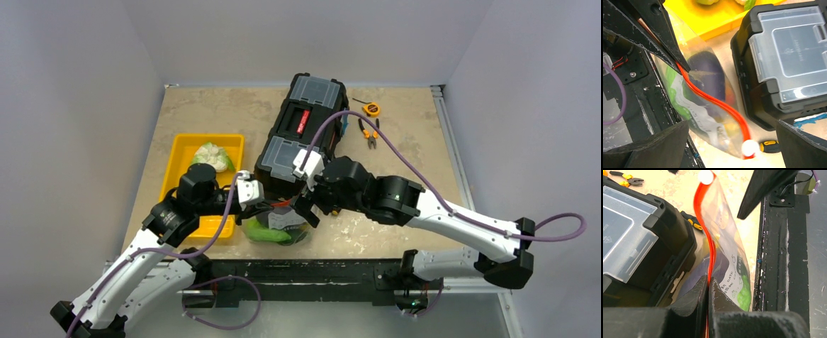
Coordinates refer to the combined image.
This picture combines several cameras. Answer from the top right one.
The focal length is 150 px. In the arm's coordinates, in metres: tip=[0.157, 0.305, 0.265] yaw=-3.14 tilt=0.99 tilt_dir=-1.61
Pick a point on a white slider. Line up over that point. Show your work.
White slider: at (750, 147)
Going straight down, the gripper lands at: (729, 123)
Gap right in the image ≈ 0.019 m
Gap up in the image ≈ -0.024 m
Image right, in the arm's axes = (cos(yaw), sin(yaw)) = (cos(-3.14), sin(-3.14)) = (-1.000, -0.002)
Image up, in the arm's axes = (-sin(yaw), cos(yaw)) = (0.002, -1.000)
Move = gap right · image right + gap up · image up = 0.019 · (-1.000, -0.002) + (-0.024) · (0.002, -1.000) = (-0.019, 0.024) m
Target = tip + move = (0.157, 0.305) + (-0.019, 0.024) = (0.138, 0.329) m
Length of the move = √((-0.019)² + 0.024²) = 0.031 m
Lined up to begin with (within 0.02 m)? 0.031 ≥ 0.02, so no
